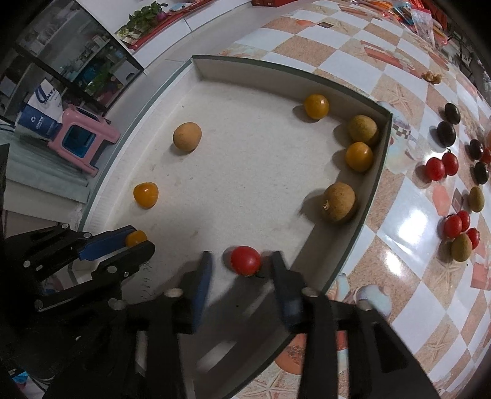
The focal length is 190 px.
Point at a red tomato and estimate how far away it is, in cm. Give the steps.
Pixel: (246, 260)
Edge pixels: (230, 256), (261, 265)
Apparent size = sqrt((261 - 230)^2 + (265 - 256)^2) = 32 px
Physical size ≈ 2.1 cm
Depth = focal length * physical size / apparent size = 190 * 2.1 / 32 = 12.5 cm
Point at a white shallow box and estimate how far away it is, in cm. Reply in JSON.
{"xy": [377, 159], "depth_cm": 10.3}
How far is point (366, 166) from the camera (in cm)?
11.3
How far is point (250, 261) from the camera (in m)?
0.115
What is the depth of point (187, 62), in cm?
15.7
